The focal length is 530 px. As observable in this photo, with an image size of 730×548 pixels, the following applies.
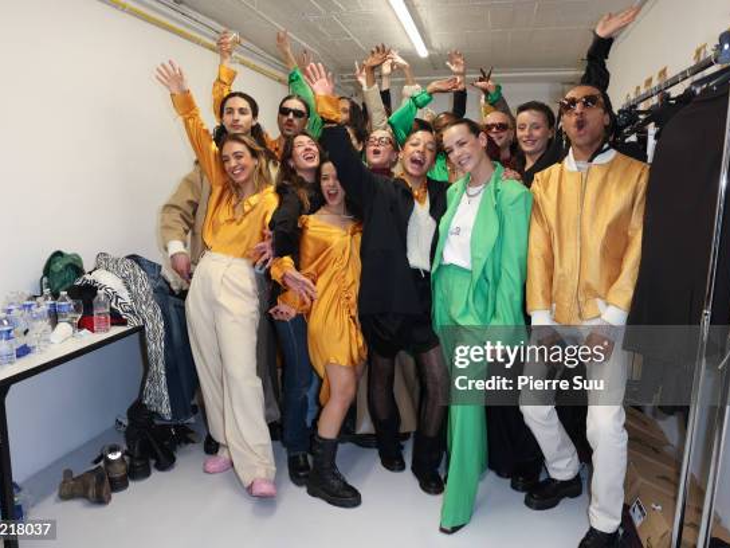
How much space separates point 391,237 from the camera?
2.21 meters

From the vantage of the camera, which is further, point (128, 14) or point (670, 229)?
point (128, 14)

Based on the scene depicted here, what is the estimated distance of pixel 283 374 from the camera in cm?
262

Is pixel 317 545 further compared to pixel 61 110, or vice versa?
pixel 61 110

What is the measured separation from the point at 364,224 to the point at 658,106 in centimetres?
122

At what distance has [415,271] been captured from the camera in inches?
89.7

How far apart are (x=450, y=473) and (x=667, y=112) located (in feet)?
5.26

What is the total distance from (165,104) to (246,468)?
8.82 feet

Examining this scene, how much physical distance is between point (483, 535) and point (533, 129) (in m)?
1.90

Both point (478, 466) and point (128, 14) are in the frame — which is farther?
point (128, 14)

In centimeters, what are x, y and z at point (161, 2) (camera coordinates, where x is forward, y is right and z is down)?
(386, -149, -200)

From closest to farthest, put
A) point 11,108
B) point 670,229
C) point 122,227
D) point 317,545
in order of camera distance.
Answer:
point 670,229, point 317,545, point 11,108, point 122,227

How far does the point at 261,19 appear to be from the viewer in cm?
468

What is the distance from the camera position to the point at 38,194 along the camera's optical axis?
8.81 ft

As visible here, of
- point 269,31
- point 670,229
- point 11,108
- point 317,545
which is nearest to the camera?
point 670,229

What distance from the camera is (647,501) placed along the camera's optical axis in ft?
6.86

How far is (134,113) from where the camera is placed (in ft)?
11.4

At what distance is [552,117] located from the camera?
108 inches

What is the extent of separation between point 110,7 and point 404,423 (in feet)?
10.1

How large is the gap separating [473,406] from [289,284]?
93cm

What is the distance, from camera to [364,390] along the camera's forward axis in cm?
282

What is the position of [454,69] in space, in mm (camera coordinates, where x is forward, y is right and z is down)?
(3274, 557, -1275)

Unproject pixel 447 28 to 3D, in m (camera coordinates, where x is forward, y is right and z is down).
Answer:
(5.23, 0.82, -2.44)
